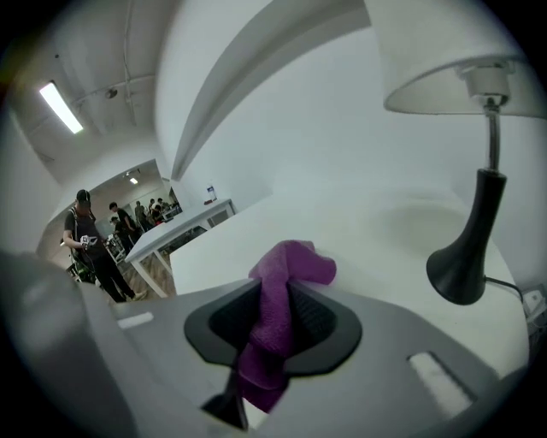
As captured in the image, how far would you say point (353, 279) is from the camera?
0.510ft

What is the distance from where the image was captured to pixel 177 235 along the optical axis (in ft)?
2.786

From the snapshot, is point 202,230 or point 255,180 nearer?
point 255,180

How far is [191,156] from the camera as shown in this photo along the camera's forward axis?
1346 mm

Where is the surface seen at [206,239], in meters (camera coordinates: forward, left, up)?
(0.431, 0.255, -0.085)

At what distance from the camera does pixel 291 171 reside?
593 mm

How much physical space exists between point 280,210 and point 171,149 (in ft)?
6.315

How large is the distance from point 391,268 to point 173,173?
3.027 meters

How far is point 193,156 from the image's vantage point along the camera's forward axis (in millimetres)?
1304

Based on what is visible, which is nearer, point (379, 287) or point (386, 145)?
point (379, 287)

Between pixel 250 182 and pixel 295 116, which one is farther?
pixel 250 182

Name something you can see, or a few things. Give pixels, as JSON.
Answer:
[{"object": "purple cloth", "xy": [289, 272]}]

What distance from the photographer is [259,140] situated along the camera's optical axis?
622 millimetres

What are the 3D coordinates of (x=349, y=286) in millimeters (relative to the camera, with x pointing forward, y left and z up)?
(149, -99, -96)

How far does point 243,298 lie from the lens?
2.99 inches

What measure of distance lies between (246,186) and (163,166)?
2.868 m

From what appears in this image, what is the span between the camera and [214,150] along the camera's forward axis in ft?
3.096

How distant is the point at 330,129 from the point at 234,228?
49.5 cm
